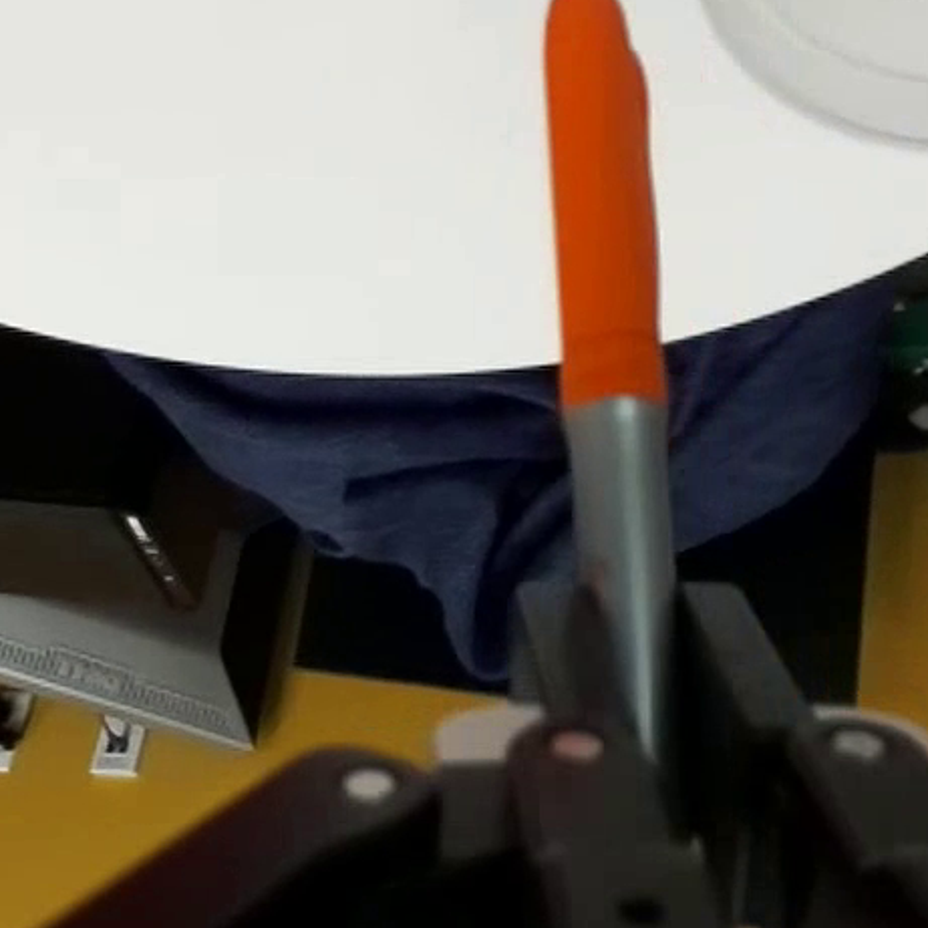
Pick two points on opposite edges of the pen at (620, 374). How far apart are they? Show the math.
True span: about 1.1 cm
Edge pixels: (560, 377), (663, 372)
Apparent span = sqrt((663 - 560)^2 + (377 - 372)^2) = 103 px
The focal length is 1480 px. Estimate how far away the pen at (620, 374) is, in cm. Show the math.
Depth = focal length * true span / apparent span = 1480 * 1.1 / 103 = 15.8 cm
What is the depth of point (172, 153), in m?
0.448
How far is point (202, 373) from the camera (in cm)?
70.2
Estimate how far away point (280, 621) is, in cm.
187.7
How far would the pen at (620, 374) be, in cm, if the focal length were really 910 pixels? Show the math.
Depth = focal length * true span / apparent span = 910 * 1.1 / 103 = 9.7 cm
